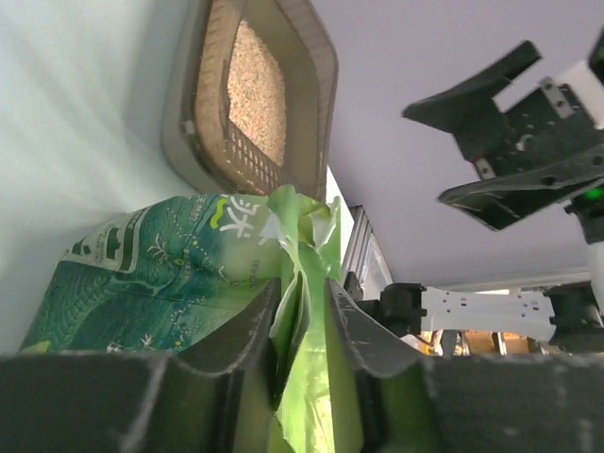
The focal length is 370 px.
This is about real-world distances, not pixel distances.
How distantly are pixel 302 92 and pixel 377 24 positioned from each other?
200 millimetres

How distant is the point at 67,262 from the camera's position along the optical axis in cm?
23.8

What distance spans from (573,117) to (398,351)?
0.322m

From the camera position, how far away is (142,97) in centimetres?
37.3

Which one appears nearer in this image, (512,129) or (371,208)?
(512,129)

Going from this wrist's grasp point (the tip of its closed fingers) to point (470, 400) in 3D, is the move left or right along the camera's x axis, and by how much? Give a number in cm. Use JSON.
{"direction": "right", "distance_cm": 1.6}

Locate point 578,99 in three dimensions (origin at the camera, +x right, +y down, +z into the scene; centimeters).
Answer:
(22.9, -10.9, 30.7)

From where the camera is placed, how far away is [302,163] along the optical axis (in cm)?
55.7

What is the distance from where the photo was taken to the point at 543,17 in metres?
0.591

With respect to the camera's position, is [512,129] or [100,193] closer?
[100,193]

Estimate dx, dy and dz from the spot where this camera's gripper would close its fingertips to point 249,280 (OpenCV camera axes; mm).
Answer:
(-32, 13, 74)

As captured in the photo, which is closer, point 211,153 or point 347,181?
point 211,153

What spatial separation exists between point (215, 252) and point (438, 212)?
75.4 centimetres

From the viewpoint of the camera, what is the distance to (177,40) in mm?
434

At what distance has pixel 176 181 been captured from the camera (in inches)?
15.61

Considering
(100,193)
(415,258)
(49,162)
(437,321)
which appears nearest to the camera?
(49,162)

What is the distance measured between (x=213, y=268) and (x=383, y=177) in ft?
2.279

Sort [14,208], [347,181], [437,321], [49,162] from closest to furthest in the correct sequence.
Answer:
[14,208]
[49,162]
[437,321]
[347,181]

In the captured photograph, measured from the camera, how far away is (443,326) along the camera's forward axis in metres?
0.593

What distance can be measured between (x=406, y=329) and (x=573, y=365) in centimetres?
62.1

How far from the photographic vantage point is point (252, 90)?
0.541 meters

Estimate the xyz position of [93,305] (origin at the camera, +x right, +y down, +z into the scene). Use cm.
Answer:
(-12.2, 4.4, 21.1)

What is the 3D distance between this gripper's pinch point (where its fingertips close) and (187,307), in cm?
9.8

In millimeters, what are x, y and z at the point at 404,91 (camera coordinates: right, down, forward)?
(196, -273, 724)

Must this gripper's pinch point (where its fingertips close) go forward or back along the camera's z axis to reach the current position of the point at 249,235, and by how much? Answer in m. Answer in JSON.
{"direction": "forward", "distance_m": 0.087}

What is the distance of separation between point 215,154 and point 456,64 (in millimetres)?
535

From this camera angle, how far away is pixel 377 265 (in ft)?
3.103
